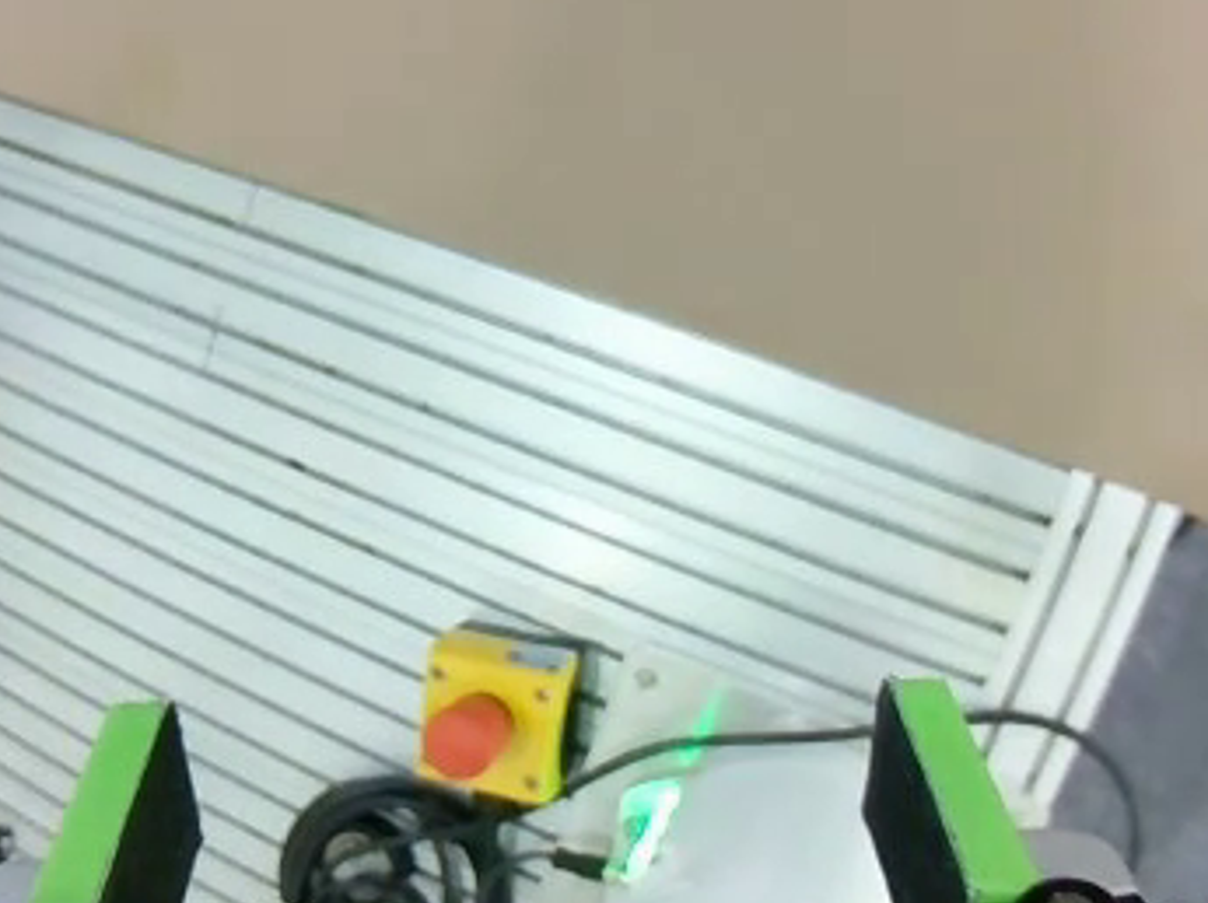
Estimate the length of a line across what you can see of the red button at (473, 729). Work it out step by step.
Physical span ~ 4.5 cm
Edge pixels: (436, 767), (498, 705)
Span in pixels = sqrt((498 - 436)**2 + (767 - 705)**2) = 88 px
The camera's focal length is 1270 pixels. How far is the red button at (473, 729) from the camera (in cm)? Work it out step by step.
Distance = focal length * physical span / span in pixels = 1270 * 4.5 / 88 = 64.9 cm
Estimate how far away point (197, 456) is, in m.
0.750
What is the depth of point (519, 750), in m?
0.624
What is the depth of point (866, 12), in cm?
47.3
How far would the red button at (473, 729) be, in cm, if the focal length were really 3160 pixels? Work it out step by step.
Distance = focal length * physical span / span in pixels = 3160 * 4.5 / 88 = 161.6 cm
